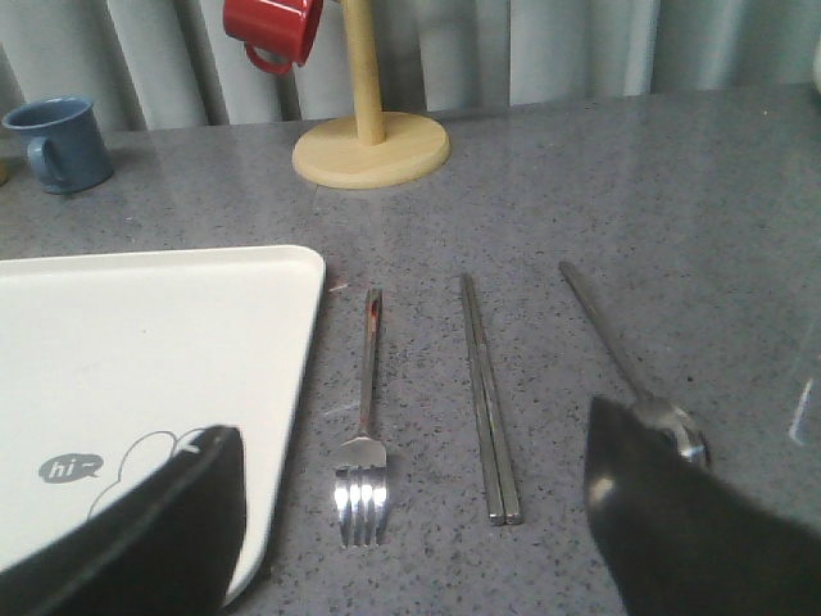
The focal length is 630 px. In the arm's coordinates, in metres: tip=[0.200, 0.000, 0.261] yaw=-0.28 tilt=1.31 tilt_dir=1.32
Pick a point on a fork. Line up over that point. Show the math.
Fork: pixel (361, 461)
Where the gripper would land: below the image
Offset right in the image ≈ -0.043 m
Offset up in the image ≈ 0.122 m
Image right, in the arm's axes = (cos(yaw), sin(yaw)) = (cos(-0.28), sin(-0.28)) = (0.961, -0.276)
Image up, in the arm's axes = (-sin(yaw), cos(yaw)) = (0.276, 0.961)
Move = offset right × image right + offset up × image up = -0.043 × (0.961, -0.276) + 0.122 × (0.276, 0.961) = (-0.008, 0.129) m
Target = tip + move = (0.200, 0.000) + (-0.008, 0.129) = (0.192, 0.129) m
Distance to move = √((-0.008)² + 0.129²) = 0.129 m
Lined up already (within 0.02 m)? 0.129 ≥ 0.02, so no
